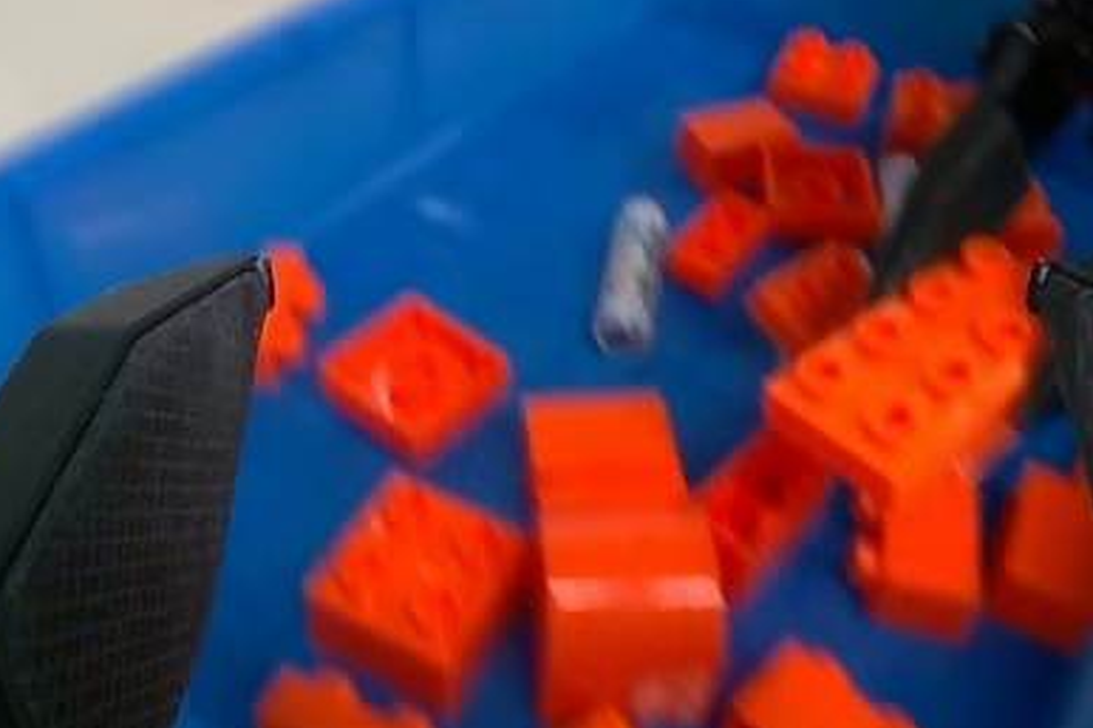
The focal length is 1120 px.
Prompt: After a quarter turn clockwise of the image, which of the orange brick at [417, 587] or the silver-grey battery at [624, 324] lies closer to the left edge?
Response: the orange brick

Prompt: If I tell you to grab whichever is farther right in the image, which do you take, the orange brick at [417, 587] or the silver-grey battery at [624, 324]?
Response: the silver-grey battery

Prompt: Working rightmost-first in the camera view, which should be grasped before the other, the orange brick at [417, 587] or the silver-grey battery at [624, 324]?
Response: the silver-grey battery

